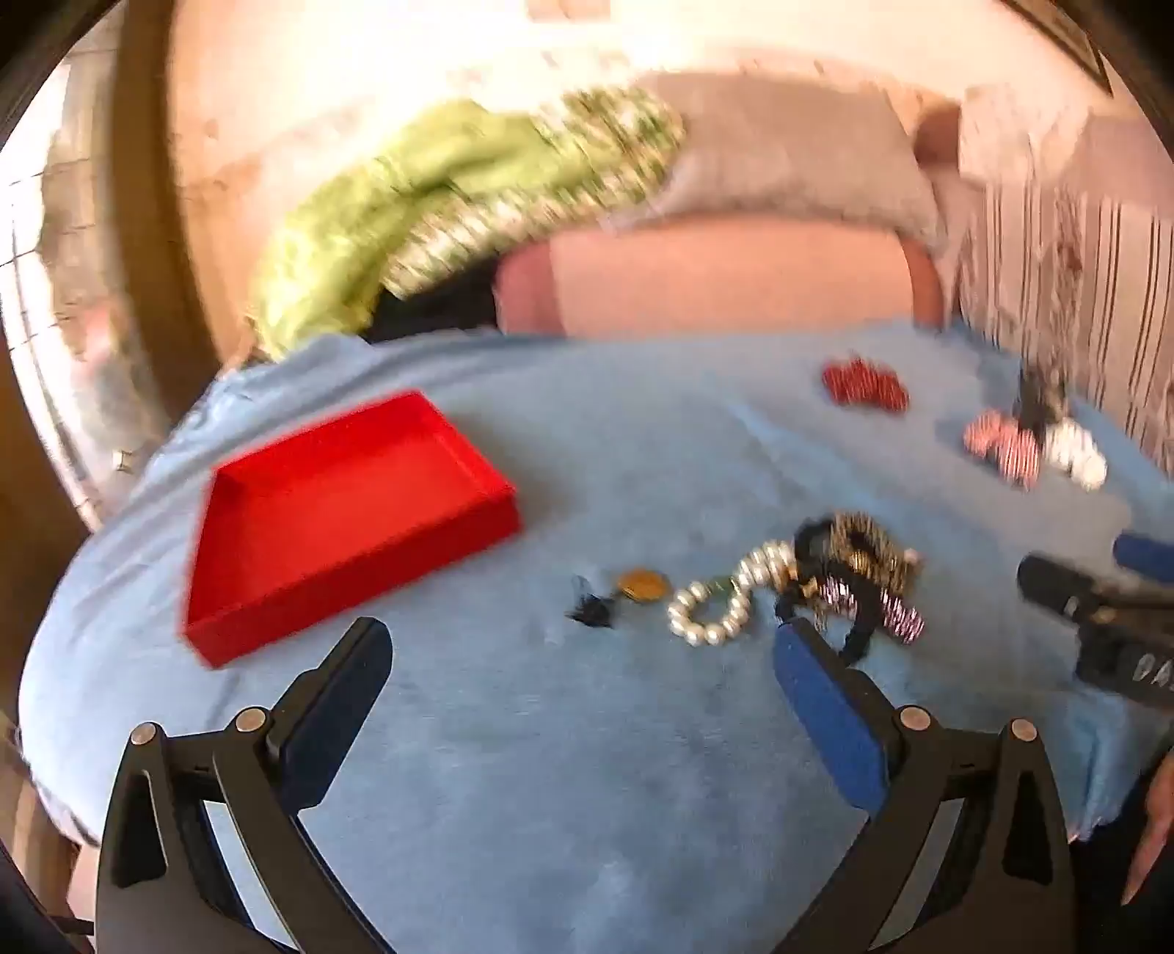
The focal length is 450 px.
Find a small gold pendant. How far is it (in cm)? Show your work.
Position in the image: (644, 584)
Endpoints: (616, 584), (671, 587)
Size in the image = √((671 − 616)² + (587 − 584)²) = 55 px
Physical size ≈ 3.0 cm
Depth = focal length × physical size ÷ size in the image = 450 × 3.0 ÷ 55 = 24.5 cm
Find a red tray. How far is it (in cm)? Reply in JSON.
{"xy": [345, 514], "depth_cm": 32.0}
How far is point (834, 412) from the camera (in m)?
0.386
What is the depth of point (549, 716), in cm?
18.0
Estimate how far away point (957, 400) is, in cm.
38.5
